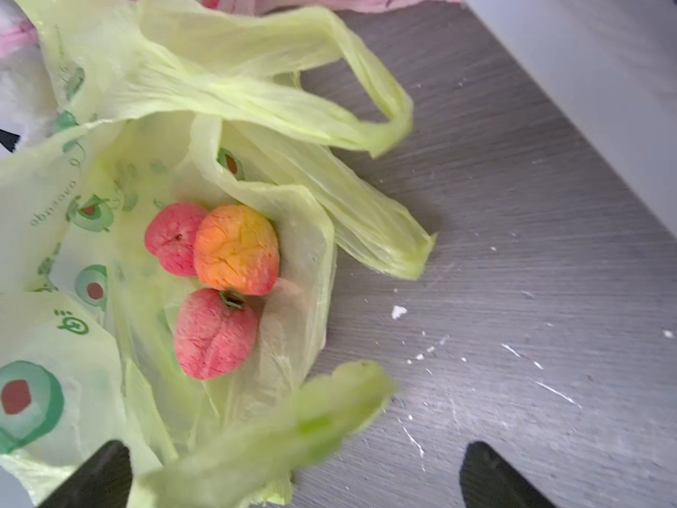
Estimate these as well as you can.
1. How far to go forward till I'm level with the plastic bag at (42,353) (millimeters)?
89 millimeters
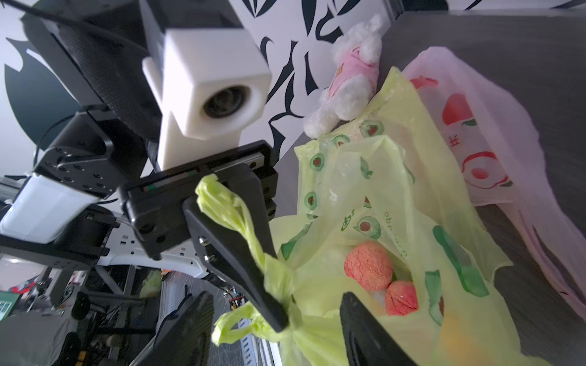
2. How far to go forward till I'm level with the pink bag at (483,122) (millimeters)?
223 millimeters
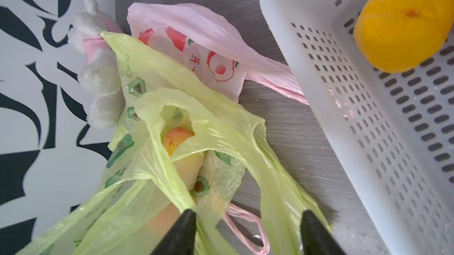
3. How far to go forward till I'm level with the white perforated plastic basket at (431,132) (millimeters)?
91 millimeters
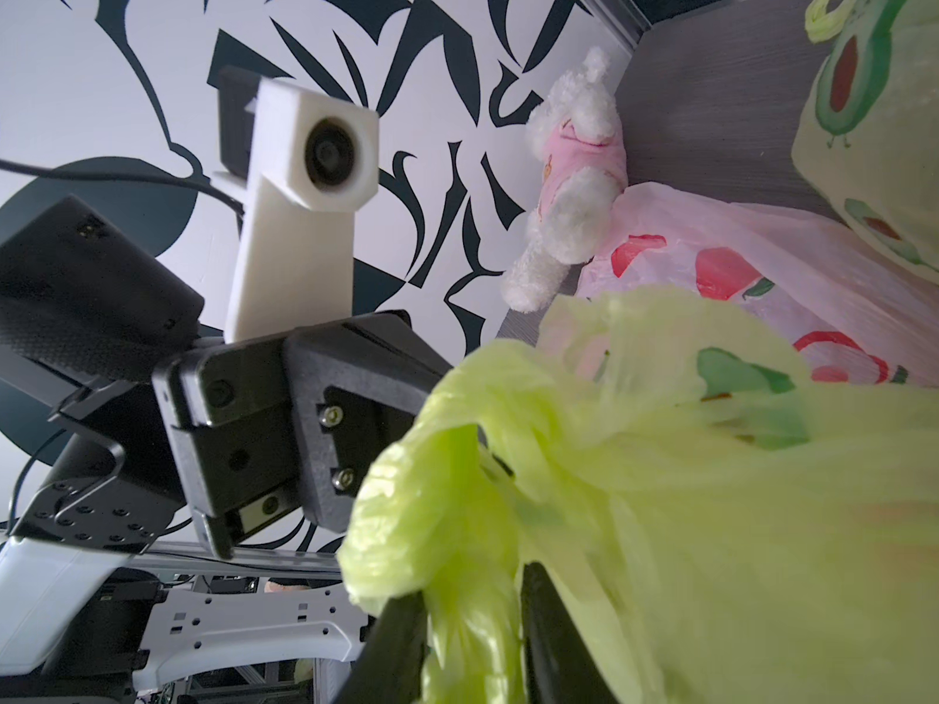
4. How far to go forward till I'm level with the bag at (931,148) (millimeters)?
90 millimeters
